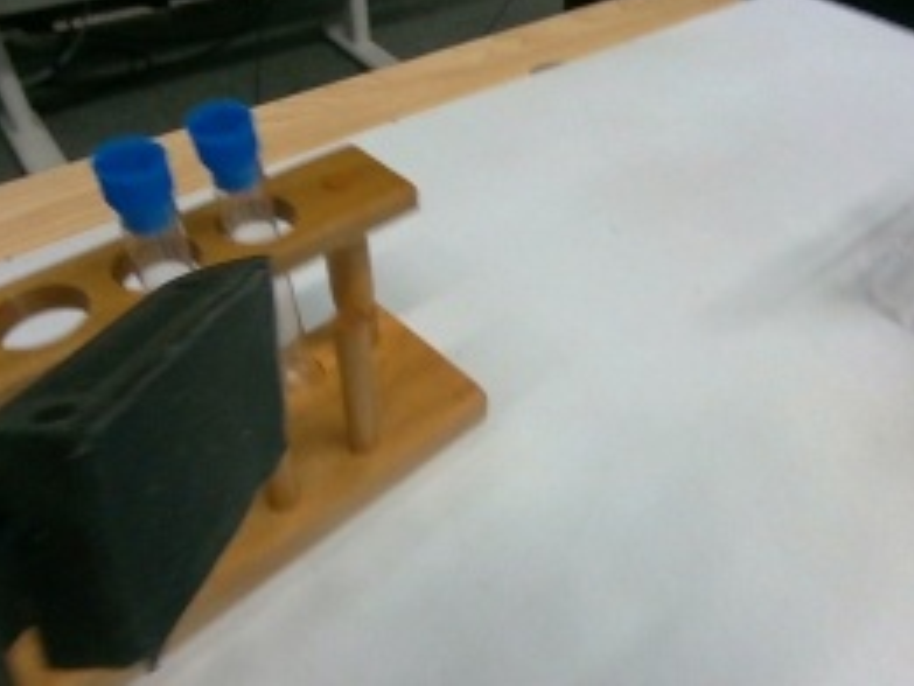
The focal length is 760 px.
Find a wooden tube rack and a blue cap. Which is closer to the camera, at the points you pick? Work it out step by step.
Wooden tube rack: at (362, 439), depth ≈ 23.9 cm
Blue cap: at (218, 120), depth ≈ 19.1 cm
Compare the depths: 19.1 < 23.9
Closer to the camera: blue cap
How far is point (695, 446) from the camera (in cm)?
27.3
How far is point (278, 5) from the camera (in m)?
2.054
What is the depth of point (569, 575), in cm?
23.1
